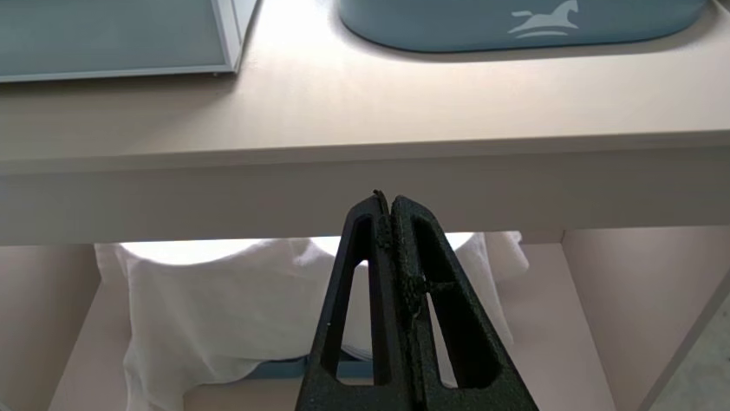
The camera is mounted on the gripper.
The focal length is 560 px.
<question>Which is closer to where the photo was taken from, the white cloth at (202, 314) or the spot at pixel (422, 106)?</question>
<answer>the spot at pixel (422, 106)</answer>
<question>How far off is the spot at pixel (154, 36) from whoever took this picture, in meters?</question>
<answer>approx. 0.444 m</answer>
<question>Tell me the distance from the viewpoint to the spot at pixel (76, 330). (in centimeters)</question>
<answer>approx. 87.4 cm</answer>
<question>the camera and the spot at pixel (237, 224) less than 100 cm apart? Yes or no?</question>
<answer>yes</answer>
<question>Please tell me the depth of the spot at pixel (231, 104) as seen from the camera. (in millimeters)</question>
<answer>approx. 451 mm</answer>
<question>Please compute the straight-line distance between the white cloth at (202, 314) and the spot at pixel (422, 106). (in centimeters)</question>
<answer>approx. 42.9 cm</answer>
